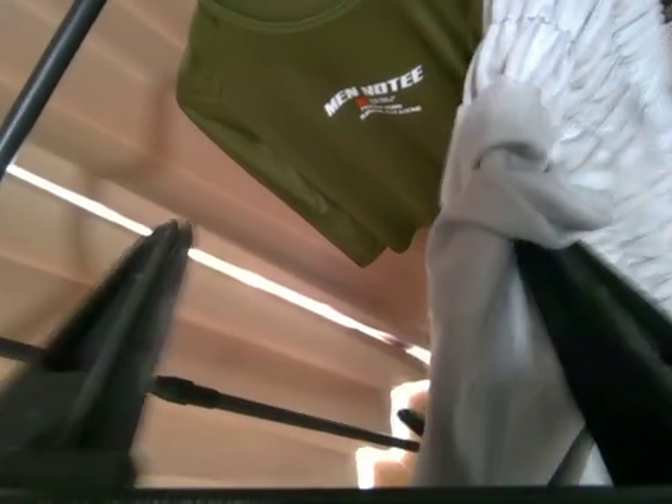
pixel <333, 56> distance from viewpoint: 55.8 cm.
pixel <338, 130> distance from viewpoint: 66.6 cm.
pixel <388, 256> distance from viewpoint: 107.0 cm.
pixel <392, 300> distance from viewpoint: 111.7 cm.
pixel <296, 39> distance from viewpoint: 53.5 cm.
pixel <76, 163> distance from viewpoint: 57.0 cm.
